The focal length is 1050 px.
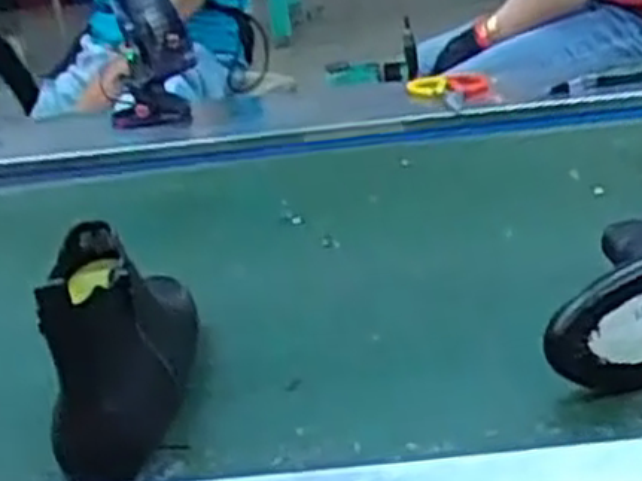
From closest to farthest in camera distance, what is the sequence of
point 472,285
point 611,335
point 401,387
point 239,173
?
point 611,335, point 401,387, point 472,285, point 239,173

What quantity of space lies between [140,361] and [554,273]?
390 millimetres

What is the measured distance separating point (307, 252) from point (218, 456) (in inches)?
13.70

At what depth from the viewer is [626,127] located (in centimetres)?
127.8

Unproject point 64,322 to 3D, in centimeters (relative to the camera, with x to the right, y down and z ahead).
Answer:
(-15.9, 5.1, 65.9)

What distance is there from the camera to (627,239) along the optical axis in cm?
84.5

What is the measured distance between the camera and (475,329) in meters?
0.834

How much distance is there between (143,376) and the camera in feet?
2.376

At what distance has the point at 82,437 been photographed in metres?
0.705

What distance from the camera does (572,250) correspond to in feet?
3.160

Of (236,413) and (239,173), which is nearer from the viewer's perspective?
(236,413)

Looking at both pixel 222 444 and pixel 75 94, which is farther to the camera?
pixel 75 94

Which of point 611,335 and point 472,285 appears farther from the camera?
point 472,285

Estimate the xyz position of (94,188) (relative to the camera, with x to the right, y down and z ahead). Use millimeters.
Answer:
(-282, -65, 1319)

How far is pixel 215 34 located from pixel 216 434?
1423 millimetres

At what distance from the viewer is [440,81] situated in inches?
56.61

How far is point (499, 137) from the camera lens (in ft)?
4.231

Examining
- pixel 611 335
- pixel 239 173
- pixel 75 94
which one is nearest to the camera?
pixel 611 335

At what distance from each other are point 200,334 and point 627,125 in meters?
0.675

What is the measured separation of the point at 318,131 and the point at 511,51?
1.327ft

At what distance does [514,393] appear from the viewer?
0.764m

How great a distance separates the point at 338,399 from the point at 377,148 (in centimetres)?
58.2

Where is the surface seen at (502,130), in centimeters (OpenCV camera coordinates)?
(22.8, -13.9, 130.7)
